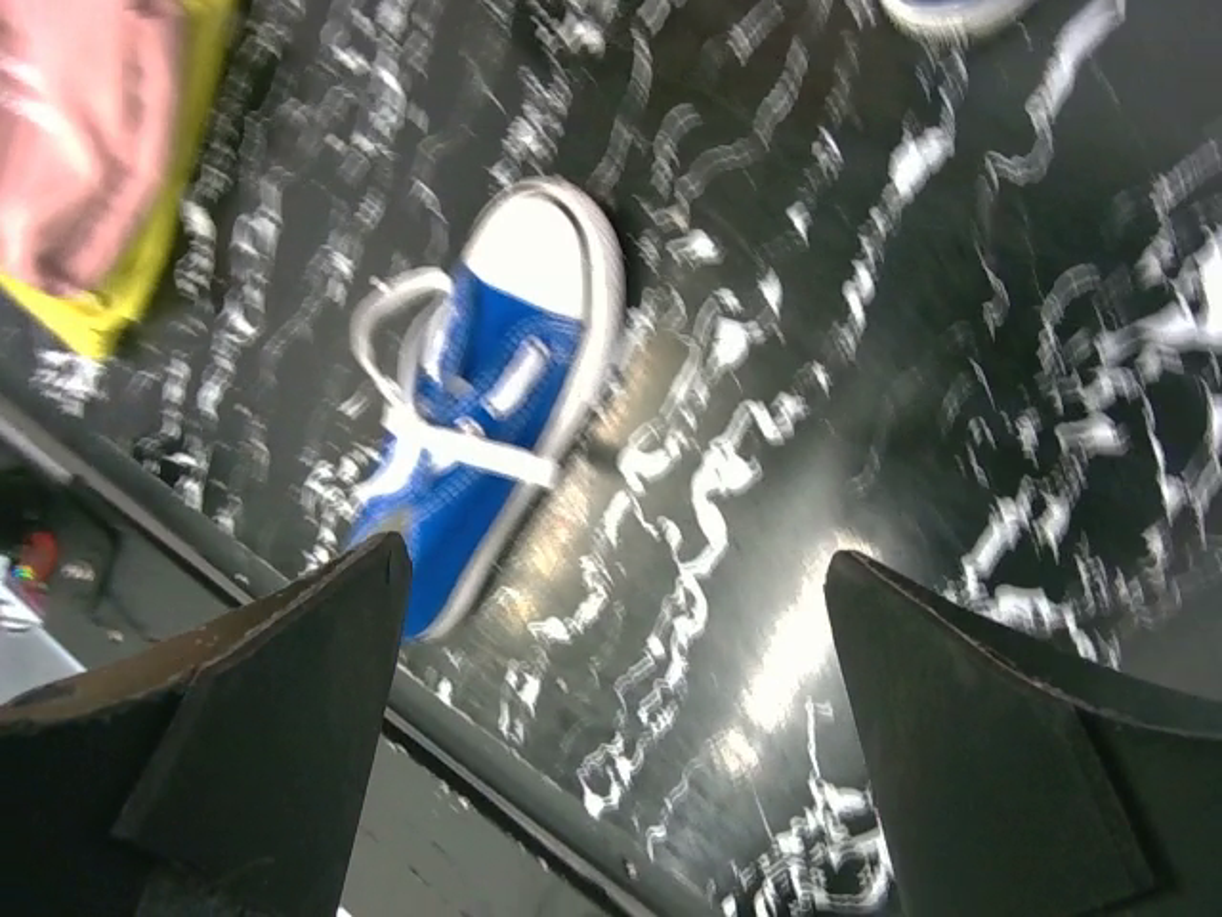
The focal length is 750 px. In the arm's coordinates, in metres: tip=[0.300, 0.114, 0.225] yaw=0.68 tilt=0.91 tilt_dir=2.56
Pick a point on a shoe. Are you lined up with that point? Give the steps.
Shoe: at (510, 339)
Going straight down, the gripper lands at: (784, 496)
Gap right in the picture ~ -0.118 m
Gap up in the picture ~ 0.075 m
Picture right, in the arm's axes = (cos(yaw), sin(yaw)) = (cos(0.68), sin(0.68)) = (0.778, 0.629)
Picture up, in the arm's axes = (-sin(yaw), cos(yaw)) = (-0.629, 0.778)
Move = gap right * picture right + gap up * picture up = -0.118 * (0.778, 0.629) + 0.075 * (-0.629, 0.778) = (-0.139, -0.016) m
Target = tip + move = (0.300, 0.114) + (-0.139, -0.016) = (0.161, 0.098) m
Length of the move = sqrt((-0.139)**2 + (-0.016)**2) = 0.140 m
Lined up (within 0.02 m)? 0.140 >= 0.02, so no
